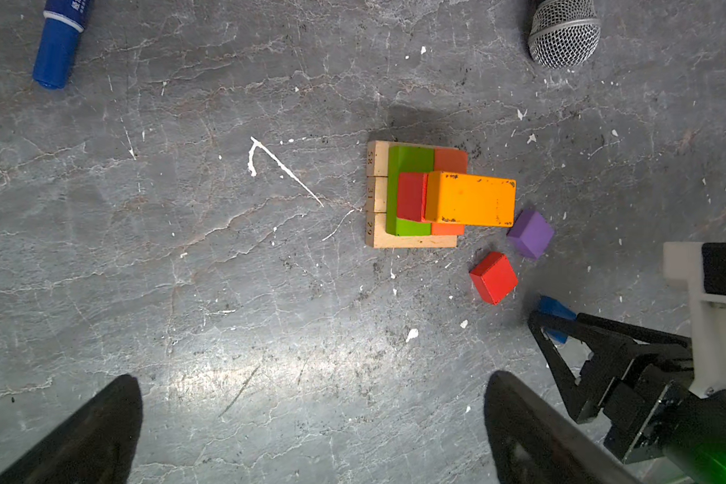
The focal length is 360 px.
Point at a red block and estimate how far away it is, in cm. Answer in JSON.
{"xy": [411, 196], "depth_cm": 23.2}
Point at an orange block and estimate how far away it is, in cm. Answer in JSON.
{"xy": [472, 198], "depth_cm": 21.7}
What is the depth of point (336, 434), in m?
0.274
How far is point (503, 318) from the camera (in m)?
0.323
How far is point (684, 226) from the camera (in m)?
0.401
